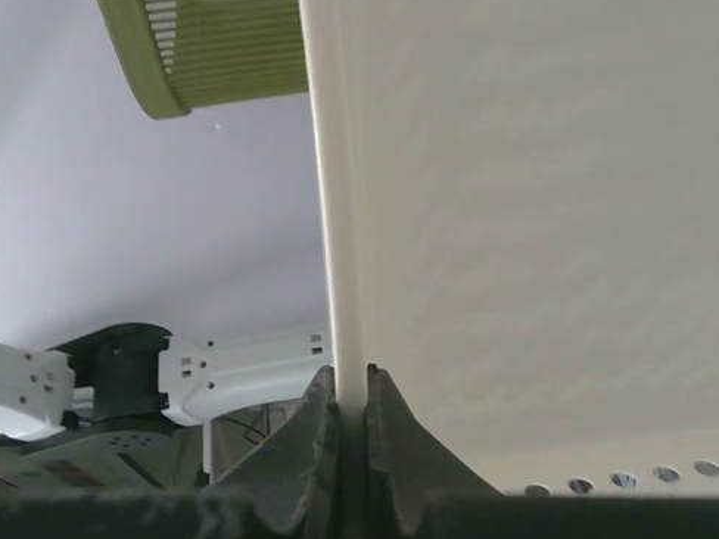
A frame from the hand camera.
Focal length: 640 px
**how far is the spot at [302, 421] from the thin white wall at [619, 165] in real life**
Best guess: 14.1 centimetres.

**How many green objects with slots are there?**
There is one green object with slots.

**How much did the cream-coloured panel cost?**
I can't tell from the photo.

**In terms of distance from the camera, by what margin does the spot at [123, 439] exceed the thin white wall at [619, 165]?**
The spot at [123, 439] sits 27.5 centimetres further back.

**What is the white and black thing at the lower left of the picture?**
It looks like part of a robot arm.

